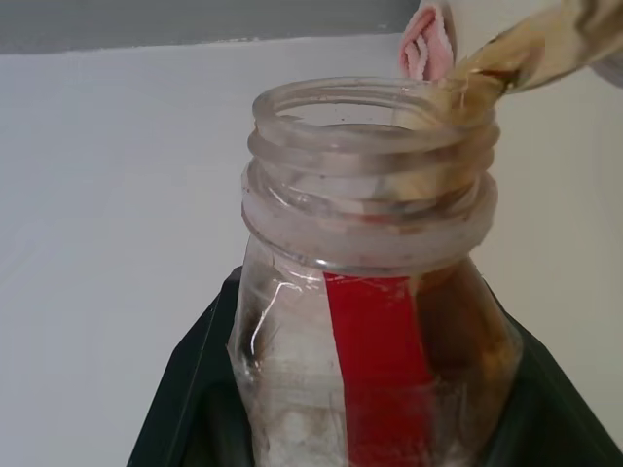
**Question:** What's the 3D distance the spot at pixel x=434, y=59 to the spot at pixel x=581, y=403? (Unit: m) Answer in a sentence.
**Answer:** My estimate is 0.563 m.

**Question:** In this picture, how far from the camera is the spot at pixel x=496, y=431? (Unit: m) Answer in a sentence.
**Answer:** The spot at pixel x=496, y=431 sits about 0.068 m away.

**Question:** Which one is farther, camera-wise: the spot at pixel x=581, y=403 or the spot at pixel x=434, y=59? Tell me briefly.
**Answer:** The spot at pixel x=434, y=59, by depth.

**Question:** Quick one: depth of the spot at pixel x=155, y=405? (Unit: m) Tell me briefly.
**Answer:** Roughly 0.062 m.

**Question:** How far away from the viewer does the spot at pixel x=450, y=47 sit? (Unit: m) Tell me briefly.
**Answer:** Around 0.534 m.

